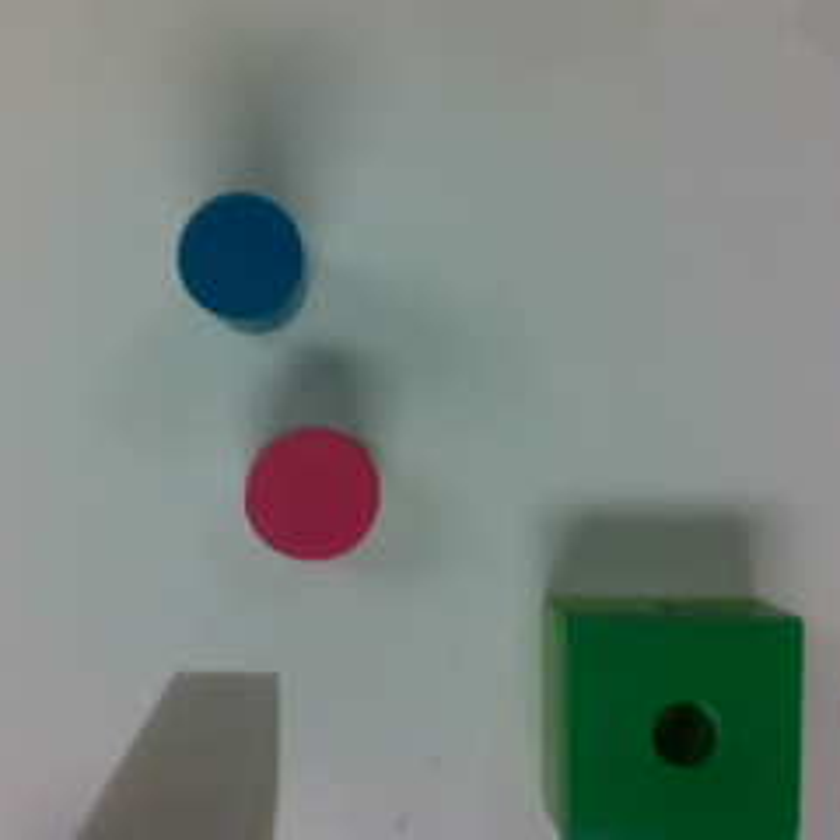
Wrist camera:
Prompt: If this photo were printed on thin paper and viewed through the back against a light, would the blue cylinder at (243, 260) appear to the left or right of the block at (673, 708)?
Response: right

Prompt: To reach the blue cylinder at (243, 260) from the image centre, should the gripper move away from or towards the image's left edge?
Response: towards

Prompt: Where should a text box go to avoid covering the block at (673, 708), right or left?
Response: left

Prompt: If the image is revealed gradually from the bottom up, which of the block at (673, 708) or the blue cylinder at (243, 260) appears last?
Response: the blue cylinder

